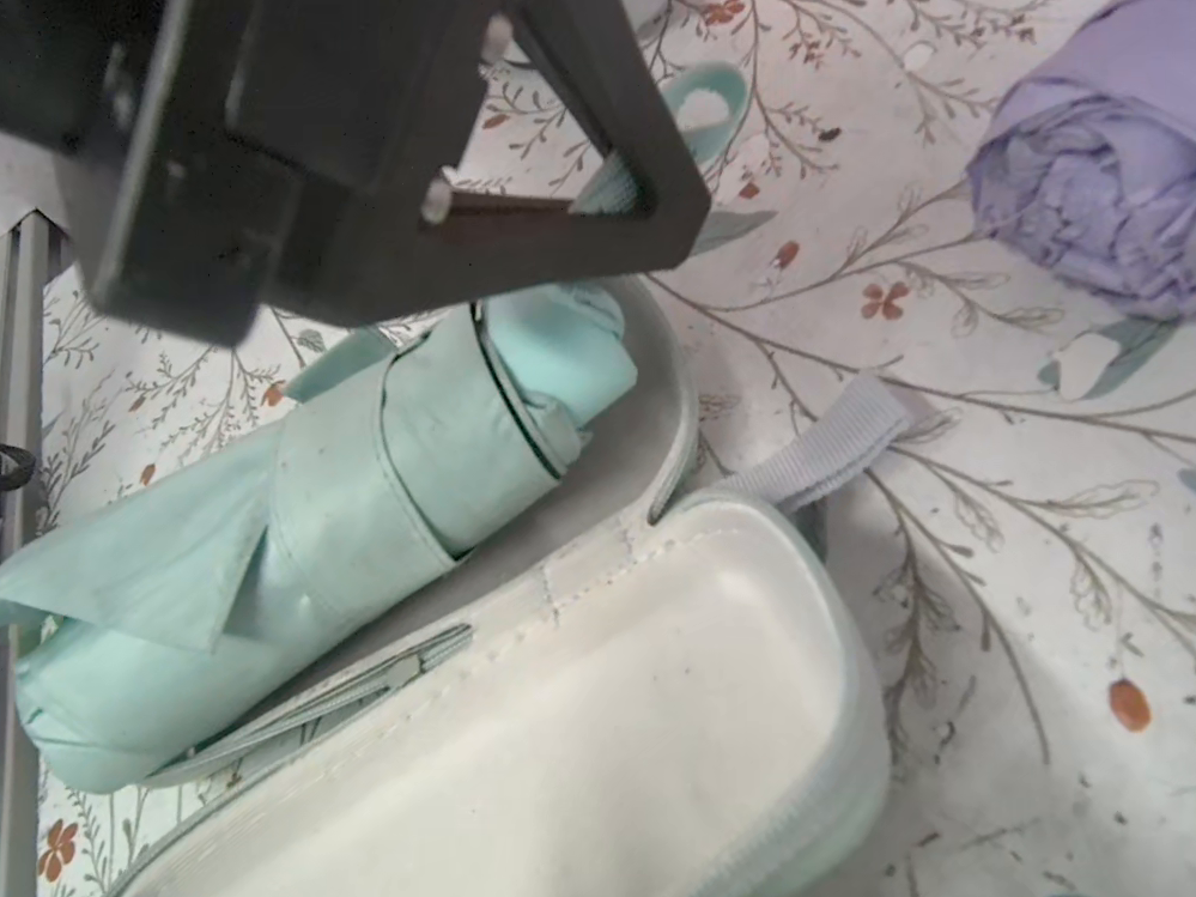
Estimate the mint green umbrella's real width, not how big it looks in the image. Reply in plain English. -> Best guess: 2.0 in.
Please estimate how far the open mint green sleeve at column 529, row 783 lies from the mint green umbrella at column 256, row 574. Reply in plain English. -> I get 3.0 in.
The mint green umbrella — real length? Reply in plain English. -> About 6.4 in.
